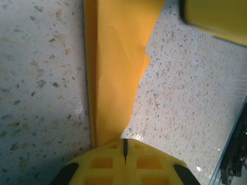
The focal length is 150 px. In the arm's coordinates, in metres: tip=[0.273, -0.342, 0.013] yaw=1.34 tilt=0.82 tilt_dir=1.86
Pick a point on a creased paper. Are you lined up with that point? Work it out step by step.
Creased paper: pixel (113, 69)
Where the gripper would land if lowered vertically: (120, 145)
Offset right in the image ≈ -0.009 m
Offset up in the image ≈ 0.047 m
Image right, in the arm's axes = (cos(yaw), sin(yaw)) = (cos(1.34), sin(1.34)) = (0.229, 0.973)
Image up, in the arm's axes = (-sin(yaw), cos(yaw)) = (-0.973, 0.229)
Move = offset right * image right + offset up * image up = -0.009 * (0.229, 0.973) + 0.047 * (-0.973, 0.229) = (-0.048, 0.002) m
Target = tip + move = (0.273, -0.342) + (-0.048, 0.002) = (0.225, -0.340) m
Length of the move = sqrt((-0.048)^2 + 0.002^2) = 0.048 m
Lined up (within 0.02 m)? 0.048 >= 0.02, so no
